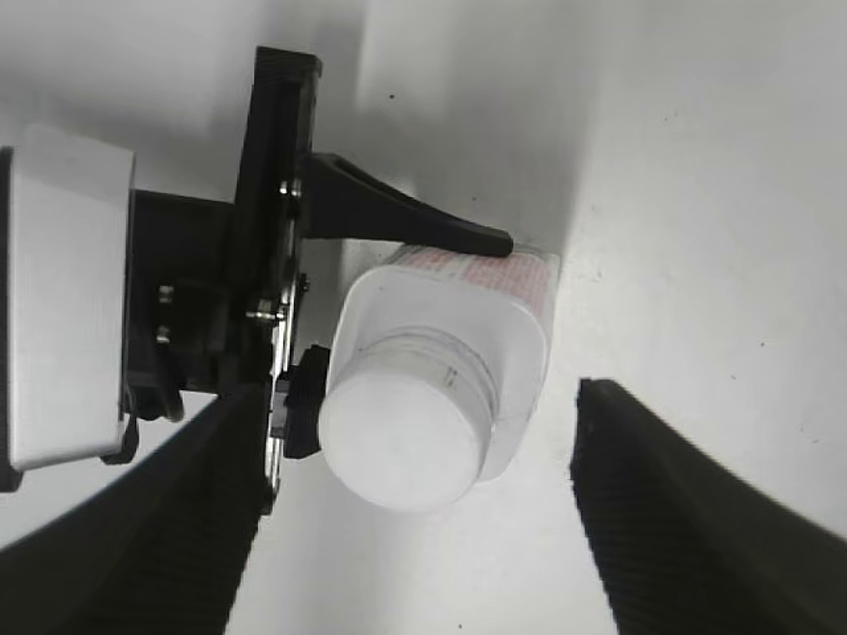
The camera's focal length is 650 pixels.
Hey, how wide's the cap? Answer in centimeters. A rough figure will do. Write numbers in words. Four centimetres.
